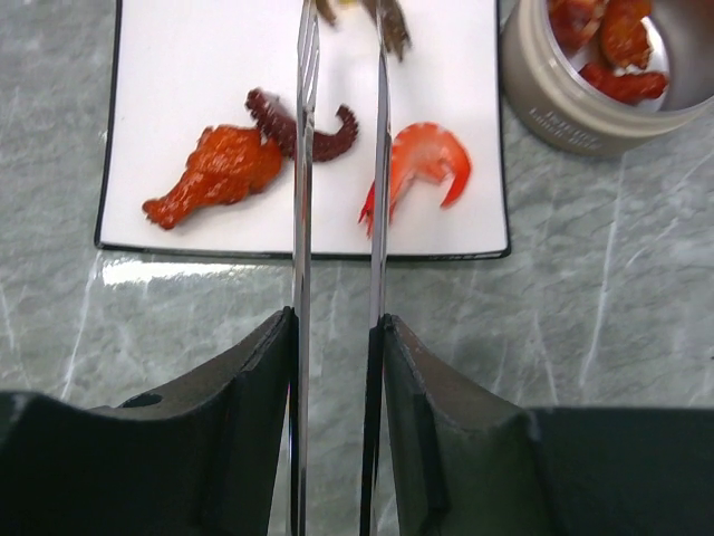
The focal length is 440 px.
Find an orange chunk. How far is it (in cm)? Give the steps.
Position in the image: (218, 170)
Edges: (197, 145), (224, 205)
Span in the image = sqrt((224 - 197)**2 + (205 - 145)**2) = 66 px
True span ~ 3.1 cm
Depth = focal length * true span / span in the image = 440 * 3.1 / 66 = 20.7 cm
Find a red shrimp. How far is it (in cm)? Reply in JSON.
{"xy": [418, 162], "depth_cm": 23.5}
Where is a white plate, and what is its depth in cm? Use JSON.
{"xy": [169, 67], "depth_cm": 23.8}
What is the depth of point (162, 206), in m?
0.213
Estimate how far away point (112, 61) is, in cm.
25.0
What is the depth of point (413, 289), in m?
0.250
